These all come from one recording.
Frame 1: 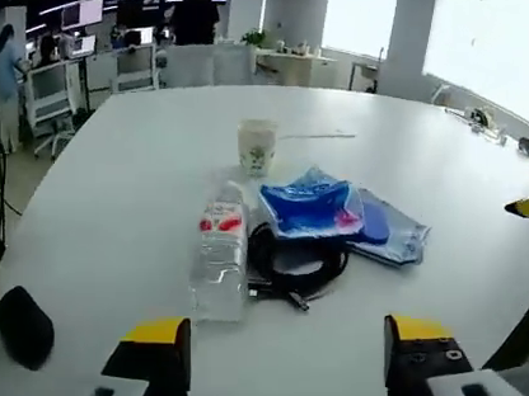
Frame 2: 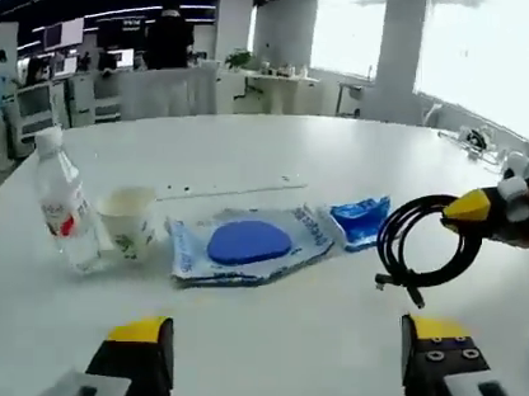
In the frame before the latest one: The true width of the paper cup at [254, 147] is 5.7 cm.
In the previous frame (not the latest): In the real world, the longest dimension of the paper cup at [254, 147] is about 9.9 cm.
